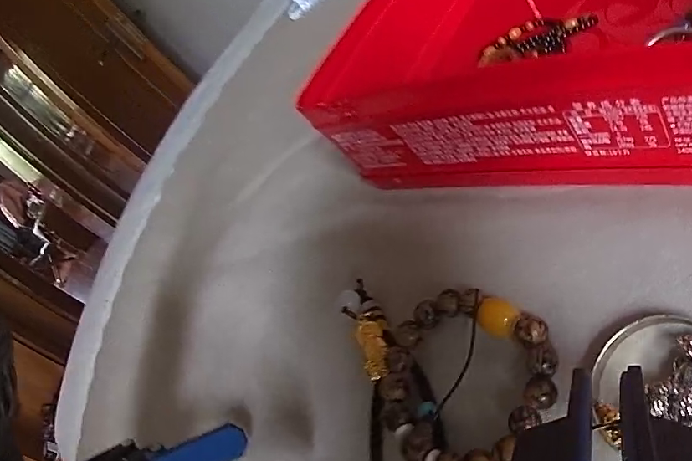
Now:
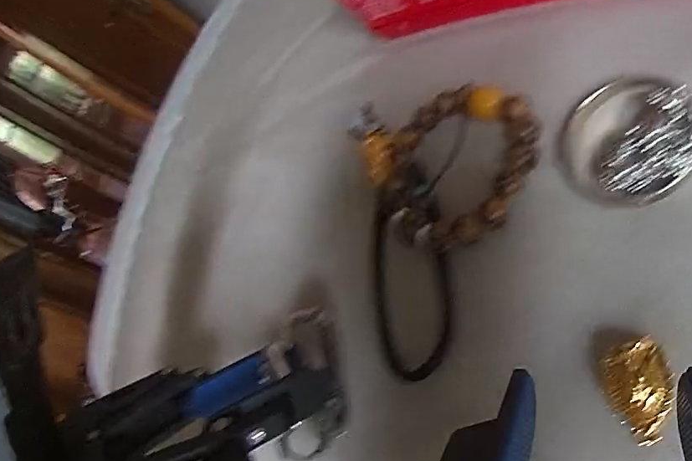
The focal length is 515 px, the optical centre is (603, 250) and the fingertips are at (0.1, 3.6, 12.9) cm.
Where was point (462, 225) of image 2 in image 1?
out of view
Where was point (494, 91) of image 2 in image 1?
[508, 305]
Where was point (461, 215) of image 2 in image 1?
[472, 450]
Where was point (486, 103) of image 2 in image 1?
[499, 318]
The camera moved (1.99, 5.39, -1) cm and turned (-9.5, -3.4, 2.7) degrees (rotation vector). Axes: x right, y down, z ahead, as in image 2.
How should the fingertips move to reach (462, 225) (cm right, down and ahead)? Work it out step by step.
Match in image 1: out of view, so can't triangulate
Depth ≈ 17.6 cm
Right of the camera ≈ -5.0 cm
Down from the camera ≈ -0.9 cm
From the fingertips = (right, down, depth) − fingertips = (-5.0, -0.9, 17.6) − (0.1, 3.6, 12.9) = (-5.1, -4.5, 4.7) cm
Between the fingers? no
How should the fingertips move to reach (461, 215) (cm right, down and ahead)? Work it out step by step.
Match in image 1: (472, 450)
Lens distortion: too large to triangulate
Depth ≈ 17.9 cm
Right of the camera ≈ -5.1 cm
Down from the camera ≈ -1.2 cm
From the fingertips = (right, down, depth) − fingertips = (-5.1, -1.2, 17.9) − (0.1, 3.6, 12.9) = (-5.2, -4.8, 5.0) cm
Between the fingers? no
